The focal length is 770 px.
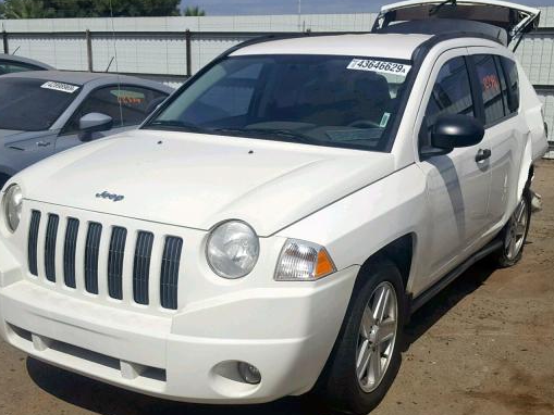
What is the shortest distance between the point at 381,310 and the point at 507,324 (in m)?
1.74

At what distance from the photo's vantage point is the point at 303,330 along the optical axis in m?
3.10

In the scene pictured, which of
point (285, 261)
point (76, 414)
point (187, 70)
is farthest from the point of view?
point (187, 70)

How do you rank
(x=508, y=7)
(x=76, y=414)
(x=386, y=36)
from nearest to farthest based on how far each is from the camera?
(x=76, y=414) → (x=386, y=36) → (x=508, y=7)

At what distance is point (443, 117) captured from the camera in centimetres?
417

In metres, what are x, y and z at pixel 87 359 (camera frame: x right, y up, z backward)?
(-0.84, -0.68, -3.39)

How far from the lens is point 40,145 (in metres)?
6.27

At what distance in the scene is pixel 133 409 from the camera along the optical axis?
12.5 ft

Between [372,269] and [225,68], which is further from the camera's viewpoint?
[225,68]

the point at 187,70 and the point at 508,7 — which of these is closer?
the point at 508,7

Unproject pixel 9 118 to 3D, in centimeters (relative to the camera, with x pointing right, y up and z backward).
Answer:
(-231, 76, -659)

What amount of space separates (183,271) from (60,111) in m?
3.90

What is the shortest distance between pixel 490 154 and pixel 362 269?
1.88 meters

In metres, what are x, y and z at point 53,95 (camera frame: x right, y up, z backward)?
(-1.97, 0.99, -6.76)

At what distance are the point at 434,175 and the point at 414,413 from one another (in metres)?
1.26

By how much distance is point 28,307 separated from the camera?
3457mm

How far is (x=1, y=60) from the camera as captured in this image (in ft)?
29.4

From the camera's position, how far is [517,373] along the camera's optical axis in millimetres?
4365

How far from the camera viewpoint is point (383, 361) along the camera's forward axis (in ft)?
12.9

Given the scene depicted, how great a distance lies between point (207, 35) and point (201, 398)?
44.3ft

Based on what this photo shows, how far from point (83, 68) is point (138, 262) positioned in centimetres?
1572

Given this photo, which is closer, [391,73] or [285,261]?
[285,261]

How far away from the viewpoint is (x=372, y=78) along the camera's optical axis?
4389mm
